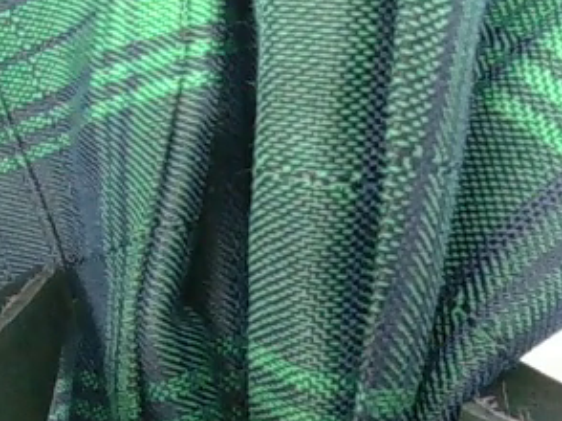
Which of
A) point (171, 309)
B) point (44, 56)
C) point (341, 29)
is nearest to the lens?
point (341, 29)

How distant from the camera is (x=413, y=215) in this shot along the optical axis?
89mm

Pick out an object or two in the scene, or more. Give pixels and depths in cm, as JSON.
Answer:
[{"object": "tartan skirt", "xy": [360, 104], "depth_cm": 8.9}]

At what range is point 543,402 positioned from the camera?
82mm

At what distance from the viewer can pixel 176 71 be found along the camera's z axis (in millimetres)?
121

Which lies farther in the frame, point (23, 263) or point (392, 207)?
point (23, 263)

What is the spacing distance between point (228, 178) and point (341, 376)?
1.54 inches

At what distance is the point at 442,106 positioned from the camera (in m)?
0.087

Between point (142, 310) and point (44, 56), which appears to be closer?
point (142, 310)

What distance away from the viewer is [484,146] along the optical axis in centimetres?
9.5

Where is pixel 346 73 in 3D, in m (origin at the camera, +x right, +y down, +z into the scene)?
(0.008, -0.016, 0.088)

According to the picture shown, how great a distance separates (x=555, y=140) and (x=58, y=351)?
0.309 ft

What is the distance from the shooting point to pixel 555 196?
9.4cm

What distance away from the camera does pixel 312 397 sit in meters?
0.097

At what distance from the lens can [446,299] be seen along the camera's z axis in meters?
0.095

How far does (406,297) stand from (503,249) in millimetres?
14

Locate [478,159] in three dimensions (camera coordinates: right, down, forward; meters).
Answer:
(0.024, -0.006, 0.096)
